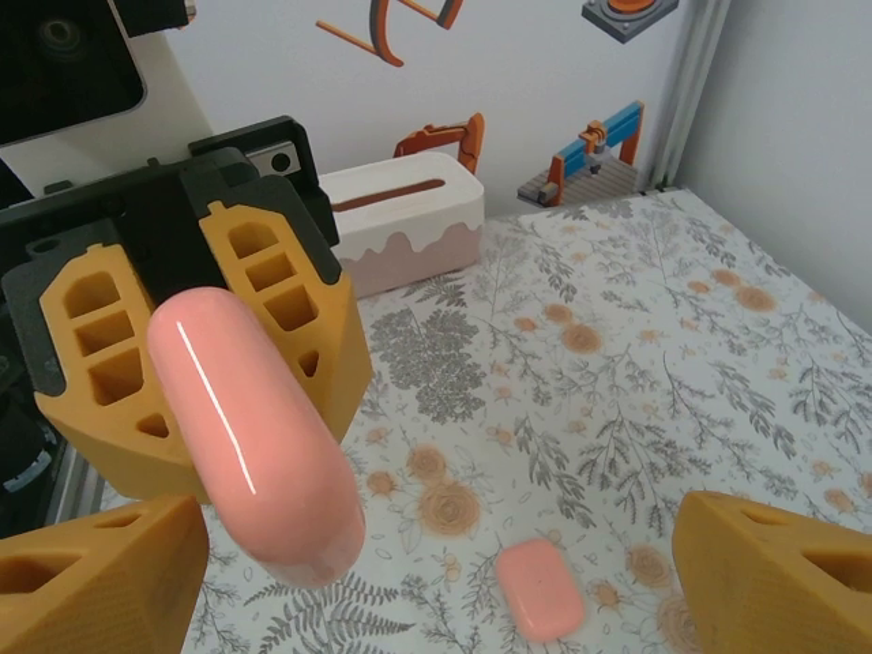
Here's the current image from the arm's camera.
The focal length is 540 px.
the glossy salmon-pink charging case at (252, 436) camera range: 3.3 inches.
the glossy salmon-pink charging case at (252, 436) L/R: Left.
